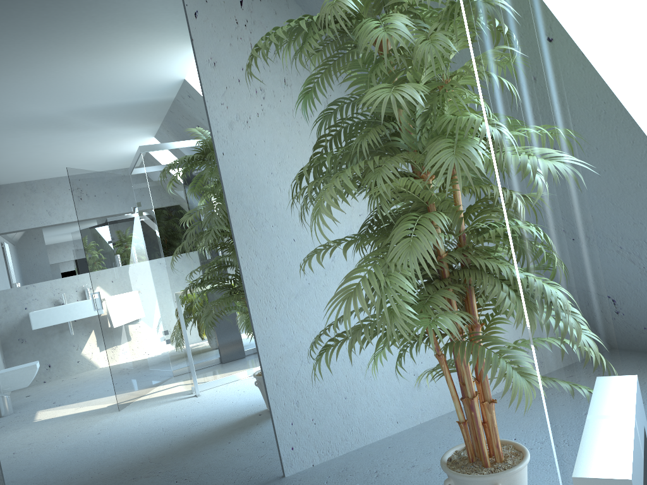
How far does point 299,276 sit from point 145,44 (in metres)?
1.27

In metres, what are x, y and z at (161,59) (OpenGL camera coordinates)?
(-0.74, 0.83, -2.55)

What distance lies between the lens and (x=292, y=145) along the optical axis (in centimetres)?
276

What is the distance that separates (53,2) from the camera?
2.38 m

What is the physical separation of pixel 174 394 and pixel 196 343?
24 cm

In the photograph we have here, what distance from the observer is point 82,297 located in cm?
234

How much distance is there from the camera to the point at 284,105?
9.05 feet

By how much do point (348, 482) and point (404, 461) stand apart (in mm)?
275

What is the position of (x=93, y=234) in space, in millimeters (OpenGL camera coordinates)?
(-977, 34, -2377)

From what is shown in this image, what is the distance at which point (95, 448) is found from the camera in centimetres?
232

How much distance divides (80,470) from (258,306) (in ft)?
3.27

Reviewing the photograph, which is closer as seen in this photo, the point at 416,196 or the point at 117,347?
the point at 416,196

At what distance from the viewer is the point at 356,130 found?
76.8 inches

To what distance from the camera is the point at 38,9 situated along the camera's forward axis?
2.35m

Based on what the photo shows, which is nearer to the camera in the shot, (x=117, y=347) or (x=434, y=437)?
(x=117, y=347)

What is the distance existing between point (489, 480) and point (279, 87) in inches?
77.1

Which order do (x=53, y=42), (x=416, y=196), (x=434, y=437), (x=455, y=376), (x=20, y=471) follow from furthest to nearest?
1. (x=455, y=376)
2. (x=434, y=437)
3. (x=53, y=42)
4. (x=20, y=471)
5. (x=416, y=196)

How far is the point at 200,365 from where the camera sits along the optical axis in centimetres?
252

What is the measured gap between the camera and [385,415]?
2.86 m

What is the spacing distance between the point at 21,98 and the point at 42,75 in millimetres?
132

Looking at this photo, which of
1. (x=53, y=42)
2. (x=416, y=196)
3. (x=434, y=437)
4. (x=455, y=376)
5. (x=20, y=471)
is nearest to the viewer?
(x=416, y=196)

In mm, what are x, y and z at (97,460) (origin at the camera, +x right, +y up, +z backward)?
(-935, -901, -2319)
